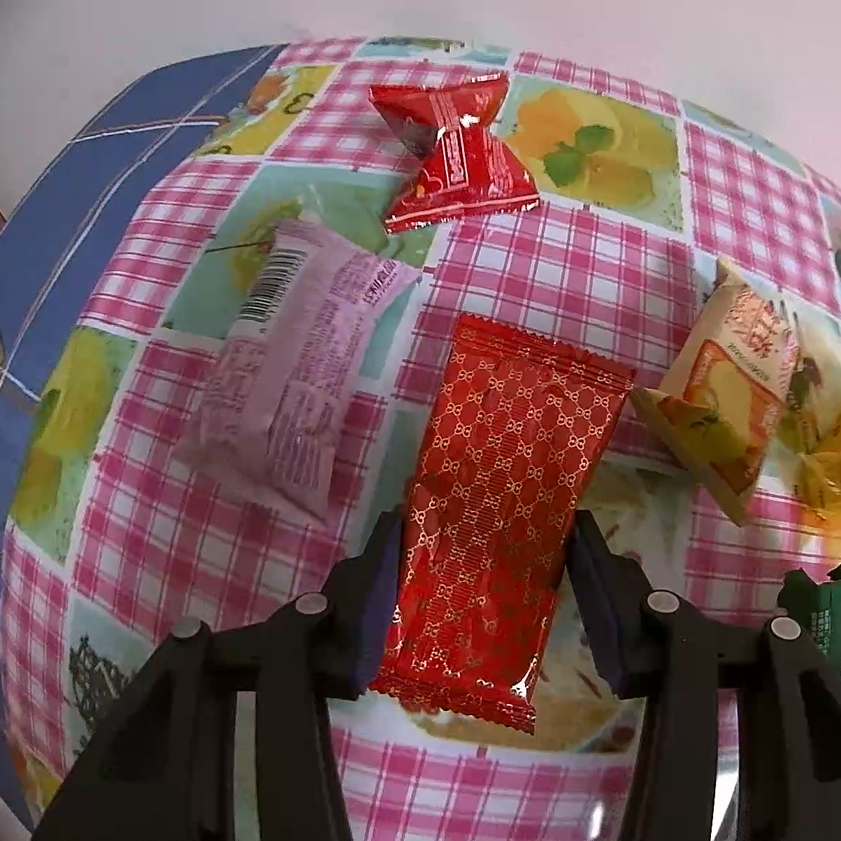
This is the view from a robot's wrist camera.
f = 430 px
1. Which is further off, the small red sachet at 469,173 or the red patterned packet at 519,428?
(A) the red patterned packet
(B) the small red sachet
B
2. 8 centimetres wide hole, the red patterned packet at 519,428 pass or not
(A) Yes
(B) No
A
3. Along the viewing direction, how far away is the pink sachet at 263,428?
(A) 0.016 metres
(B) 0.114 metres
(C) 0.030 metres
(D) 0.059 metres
B
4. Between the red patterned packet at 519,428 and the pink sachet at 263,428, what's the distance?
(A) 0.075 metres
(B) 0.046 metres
A
